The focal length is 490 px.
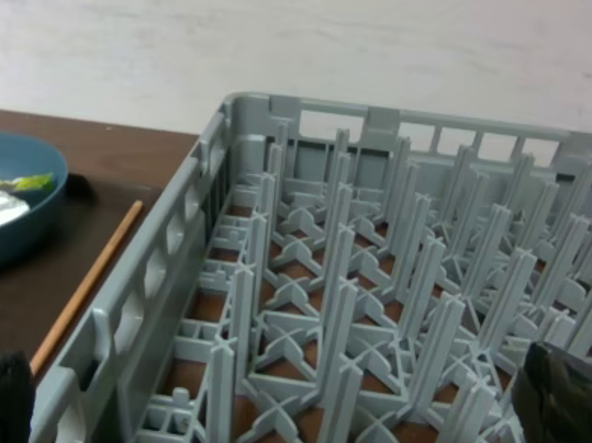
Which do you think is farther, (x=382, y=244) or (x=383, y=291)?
(x=382, y=244)

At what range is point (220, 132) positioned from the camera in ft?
1.327

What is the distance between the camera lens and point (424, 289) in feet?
1.022

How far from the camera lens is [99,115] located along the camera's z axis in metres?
0.615

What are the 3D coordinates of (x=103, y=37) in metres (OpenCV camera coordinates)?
(-0.228, -0.219, 0.563)

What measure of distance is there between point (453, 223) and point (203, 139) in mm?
250

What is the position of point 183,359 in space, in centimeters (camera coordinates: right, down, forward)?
(-7.1, 8.6, 30.7)

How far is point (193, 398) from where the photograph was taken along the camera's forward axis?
28.3 centimetres

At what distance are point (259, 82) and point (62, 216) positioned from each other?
10.86 inches

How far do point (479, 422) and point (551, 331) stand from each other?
14.6 cm

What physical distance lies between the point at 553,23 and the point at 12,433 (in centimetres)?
59.9

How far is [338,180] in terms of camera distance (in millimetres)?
475

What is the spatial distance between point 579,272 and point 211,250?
1.007ft

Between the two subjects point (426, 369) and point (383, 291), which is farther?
point (383, 291)

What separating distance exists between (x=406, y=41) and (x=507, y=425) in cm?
51.0

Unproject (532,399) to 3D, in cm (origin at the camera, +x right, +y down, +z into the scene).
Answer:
(4.3, 3.3, 9.3)

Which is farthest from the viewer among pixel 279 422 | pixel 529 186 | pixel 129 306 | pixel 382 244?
pixel 529 186

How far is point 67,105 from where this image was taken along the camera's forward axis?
0.611 meters

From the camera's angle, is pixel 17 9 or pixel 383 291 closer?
pixel 383 291

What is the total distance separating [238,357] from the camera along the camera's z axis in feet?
0.942

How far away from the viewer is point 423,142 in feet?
1.608

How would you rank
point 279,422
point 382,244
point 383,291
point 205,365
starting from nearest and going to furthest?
point 279,422 < point 205,365 < point 383,291 < point 382,244

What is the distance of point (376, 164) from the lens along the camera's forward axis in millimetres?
500
